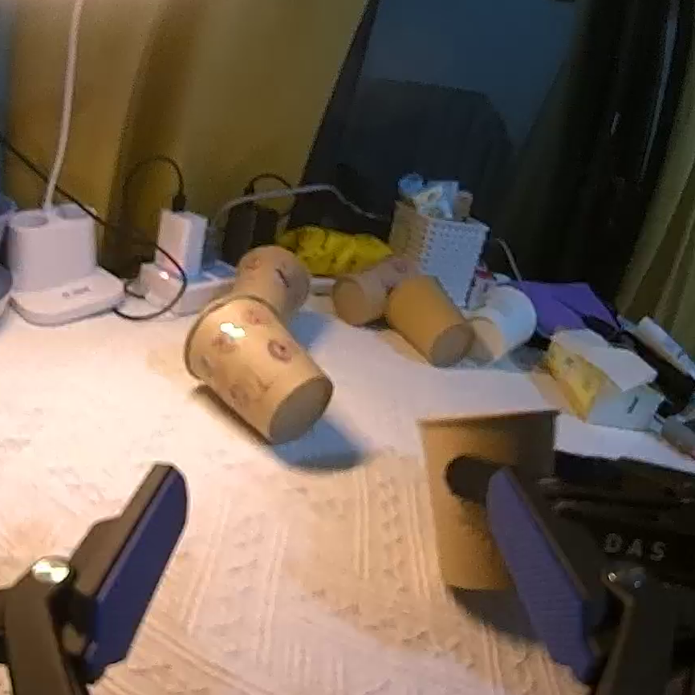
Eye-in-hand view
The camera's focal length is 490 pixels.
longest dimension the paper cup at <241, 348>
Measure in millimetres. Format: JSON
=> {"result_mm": 101}
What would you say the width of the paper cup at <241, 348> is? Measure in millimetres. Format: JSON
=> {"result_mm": 60}
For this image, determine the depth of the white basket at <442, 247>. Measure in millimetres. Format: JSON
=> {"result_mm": 592}
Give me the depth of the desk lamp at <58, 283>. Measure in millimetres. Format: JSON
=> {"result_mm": 394}
